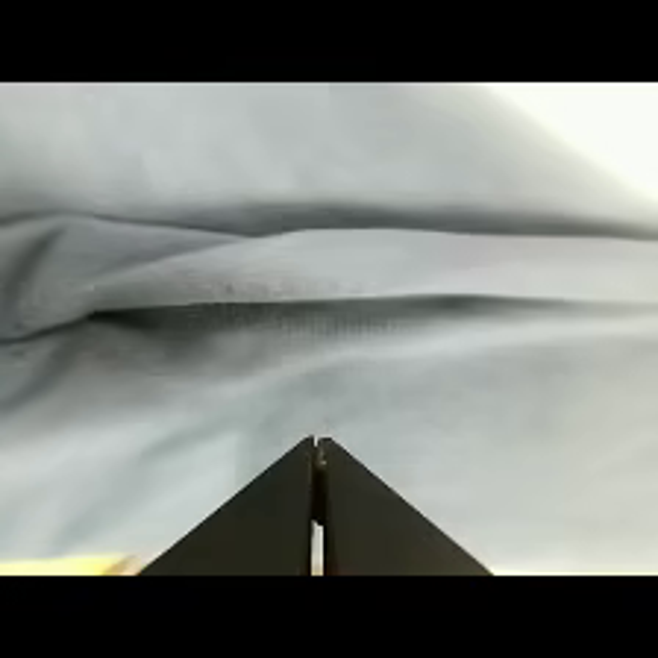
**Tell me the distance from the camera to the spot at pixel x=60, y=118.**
230 mm

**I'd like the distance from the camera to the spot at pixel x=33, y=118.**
225 mm

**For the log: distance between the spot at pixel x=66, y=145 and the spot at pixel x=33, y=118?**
13 mm

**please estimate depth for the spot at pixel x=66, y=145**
234 mm

